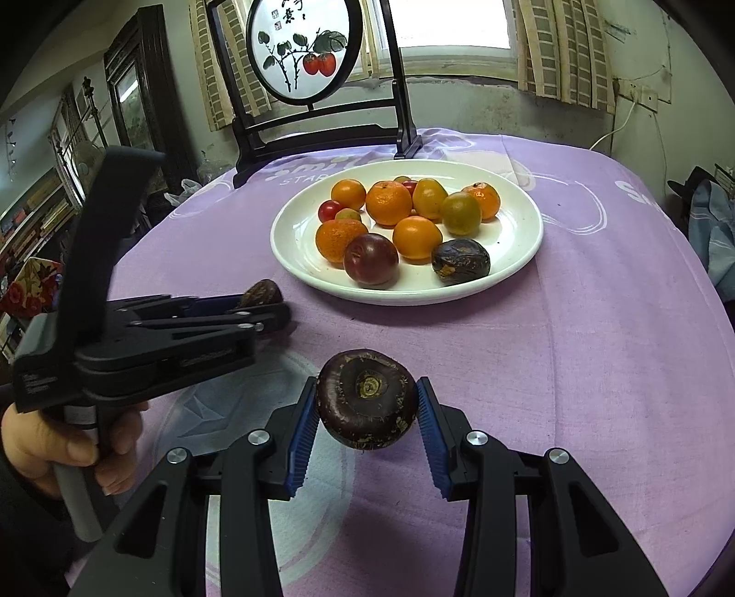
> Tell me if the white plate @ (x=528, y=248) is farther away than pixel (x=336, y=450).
yes
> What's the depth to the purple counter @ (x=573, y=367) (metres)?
0.145 m
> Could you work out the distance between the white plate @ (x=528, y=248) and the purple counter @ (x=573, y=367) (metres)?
0.095 m
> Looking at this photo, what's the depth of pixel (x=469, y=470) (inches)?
2.6 in
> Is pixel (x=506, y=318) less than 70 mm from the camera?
no
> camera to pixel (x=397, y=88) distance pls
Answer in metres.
0.329 m
